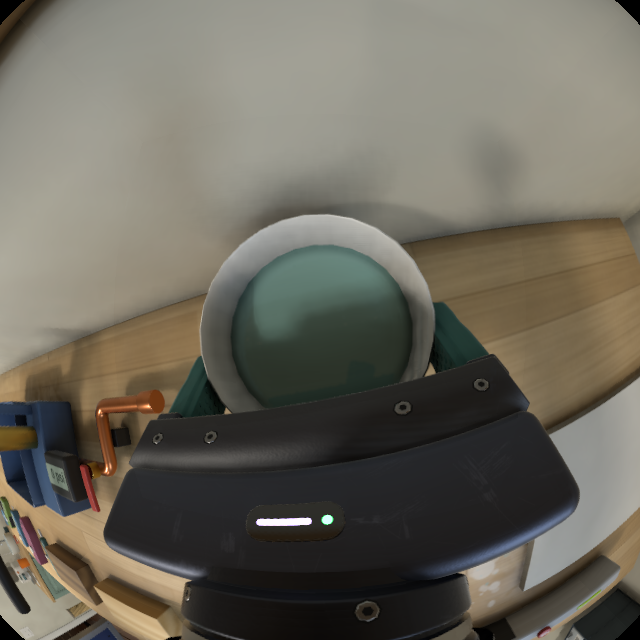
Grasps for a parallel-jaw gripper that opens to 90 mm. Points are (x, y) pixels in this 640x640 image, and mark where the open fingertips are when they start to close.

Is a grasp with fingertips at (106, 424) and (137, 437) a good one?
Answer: Yes

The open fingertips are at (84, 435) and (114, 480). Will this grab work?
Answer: No

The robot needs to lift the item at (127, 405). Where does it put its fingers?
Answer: [[113, 384], [146, 429]]

